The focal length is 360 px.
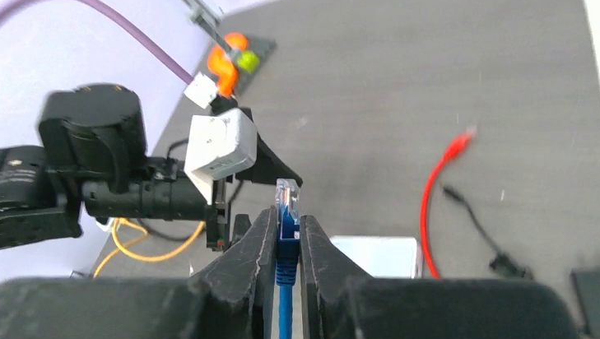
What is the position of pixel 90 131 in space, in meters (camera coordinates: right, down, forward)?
(-0.145, -0.026, 0.244)

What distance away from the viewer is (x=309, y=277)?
8.4cm

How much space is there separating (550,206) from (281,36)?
562 mm

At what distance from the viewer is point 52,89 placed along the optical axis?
717 mm

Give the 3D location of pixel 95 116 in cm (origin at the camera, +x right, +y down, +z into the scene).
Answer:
(-14.5, -3.7, 24.9)

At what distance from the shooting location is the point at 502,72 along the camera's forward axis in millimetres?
406

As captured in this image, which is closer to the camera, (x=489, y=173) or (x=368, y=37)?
(x=489, y=173)

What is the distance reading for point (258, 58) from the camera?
27.86 inches

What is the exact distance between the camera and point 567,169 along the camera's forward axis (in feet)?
1.063

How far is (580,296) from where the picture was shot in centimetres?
26.0

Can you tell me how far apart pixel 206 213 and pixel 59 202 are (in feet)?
0.386

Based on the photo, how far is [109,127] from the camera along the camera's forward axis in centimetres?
24.8

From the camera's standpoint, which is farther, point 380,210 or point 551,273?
point 380,210

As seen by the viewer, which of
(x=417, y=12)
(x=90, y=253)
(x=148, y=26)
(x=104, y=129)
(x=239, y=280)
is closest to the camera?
(x=239, y=280)

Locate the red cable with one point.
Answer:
(424, 205)

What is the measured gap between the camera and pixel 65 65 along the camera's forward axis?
0.730m

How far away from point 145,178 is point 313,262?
0.251m

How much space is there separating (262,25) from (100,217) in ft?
1.957

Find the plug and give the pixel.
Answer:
(286, 197)
